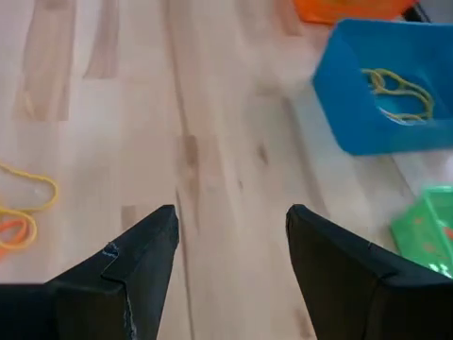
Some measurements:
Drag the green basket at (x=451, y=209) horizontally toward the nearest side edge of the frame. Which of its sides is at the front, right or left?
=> right
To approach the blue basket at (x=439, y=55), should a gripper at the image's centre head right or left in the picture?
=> right
